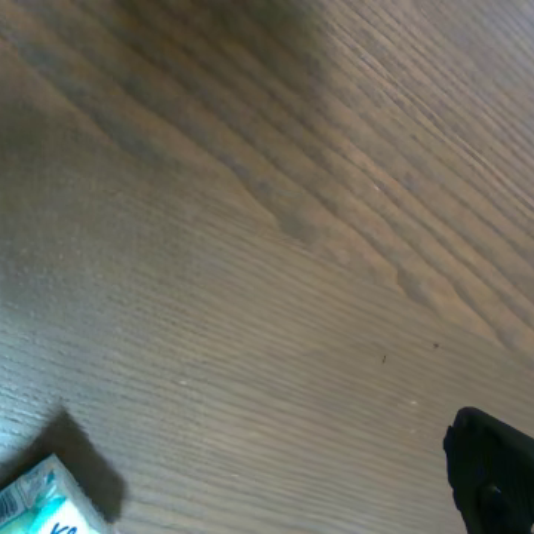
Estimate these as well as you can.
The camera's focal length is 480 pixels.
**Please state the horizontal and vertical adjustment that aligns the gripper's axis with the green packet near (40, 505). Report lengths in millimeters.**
Move the gripper 62 mm left and 83 mm down.

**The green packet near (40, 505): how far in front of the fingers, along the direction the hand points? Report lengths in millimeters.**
Still 48 mm.

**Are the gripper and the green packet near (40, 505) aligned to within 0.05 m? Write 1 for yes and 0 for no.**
0

